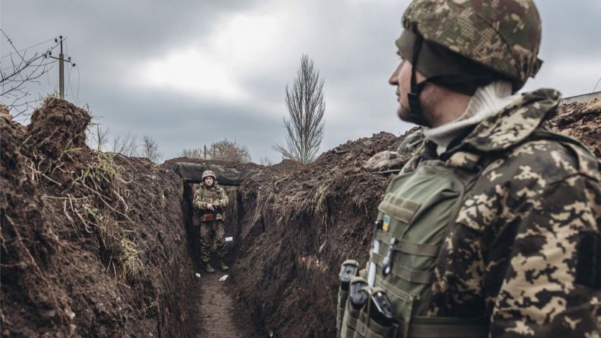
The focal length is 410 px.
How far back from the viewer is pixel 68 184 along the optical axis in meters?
3.52

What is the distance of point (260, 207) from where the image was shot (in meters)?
10.1

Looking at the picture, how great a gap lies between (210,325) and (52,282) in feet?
18.1

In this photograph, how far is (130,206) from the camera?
4855 millimetres

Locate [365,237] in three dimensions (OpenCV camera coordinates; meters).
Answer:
(0.67, 0.70, 4.21)

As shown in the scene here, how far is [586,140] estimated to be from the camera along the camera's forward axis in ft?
9.79

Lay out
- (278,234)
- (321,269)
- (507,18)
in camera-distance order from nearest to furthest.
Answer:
(507,18), (321,269), (278,234)

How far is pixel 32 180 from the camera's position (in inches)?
97.7

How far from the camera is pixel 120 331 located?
284 cm

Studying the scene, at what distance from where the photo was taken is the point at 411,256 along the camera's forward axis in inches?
59.2

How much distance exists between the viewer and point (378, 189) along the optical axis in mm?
4355

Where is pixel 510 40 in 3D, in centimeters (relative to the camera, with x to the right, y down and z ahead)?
(76, -47, 150)

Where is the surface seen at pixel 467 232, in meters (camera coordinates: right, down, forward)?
(0.53, 0.20, 1.30)

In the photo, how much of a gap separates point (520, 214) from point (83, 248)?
3004mm

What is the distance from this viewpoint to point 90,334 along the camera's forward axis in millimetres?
2512

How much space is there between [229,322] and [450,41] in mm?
7160

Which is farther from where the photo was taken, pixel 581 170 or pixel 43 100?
pixel 43 100

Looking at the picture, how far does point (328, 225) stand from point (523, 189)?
4.11 metres

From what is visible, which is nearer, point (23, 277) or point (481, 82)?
point (481, 82)

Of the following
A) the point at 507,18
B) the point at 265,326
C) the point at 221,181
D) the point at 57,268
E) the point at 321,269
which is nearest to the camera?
the point at 507,18

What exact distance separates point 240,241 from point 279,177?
7.81 ft

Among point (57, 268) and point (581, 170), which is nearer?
point (581, 170)

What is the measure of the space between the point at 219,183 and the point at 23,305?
12088 millimetres
